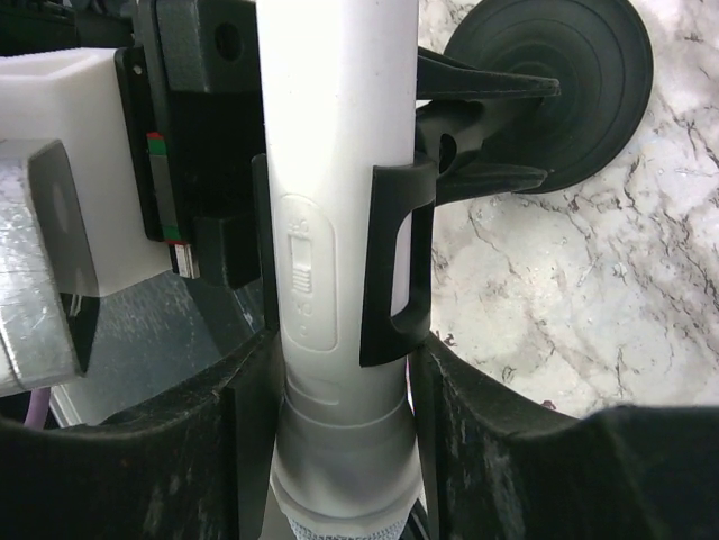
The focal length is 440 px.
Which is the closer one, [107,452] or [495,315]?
[107,452]

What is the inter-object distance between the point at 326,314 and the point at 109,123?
7.1 centimetres

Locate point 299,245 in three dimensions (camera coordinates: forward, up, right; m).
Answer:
(0.099, 0.006, -0.014)

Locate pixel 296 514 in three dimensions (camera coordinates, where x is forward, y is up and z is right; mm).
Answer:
(124, -68, -19)

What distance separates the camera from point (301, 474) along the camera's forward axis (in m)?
0.12

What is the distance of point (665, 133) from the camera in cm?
22.9

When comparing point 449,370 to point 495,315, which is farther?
point 495,315

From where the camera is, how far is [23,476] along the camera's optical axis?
4.0cm

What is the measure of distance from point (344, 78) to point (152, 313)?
485 mm

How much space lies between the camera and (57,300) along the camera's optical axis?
75 millimetres

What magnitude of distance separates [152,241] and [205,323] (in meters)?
0.35

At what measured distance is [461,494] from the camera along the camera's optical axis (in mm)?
66

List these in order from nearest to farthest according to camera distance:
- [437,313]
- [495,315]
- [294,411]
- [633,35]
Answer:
[294,411]
[633,35]
[495,315]
[437,313]

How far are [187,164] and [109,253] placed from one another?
30 millimetres

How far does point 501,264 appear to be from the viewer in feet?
0.95

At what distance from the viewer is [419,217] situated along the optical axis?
0.11 m

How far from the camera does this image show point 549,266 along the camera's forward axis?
276 millimetres
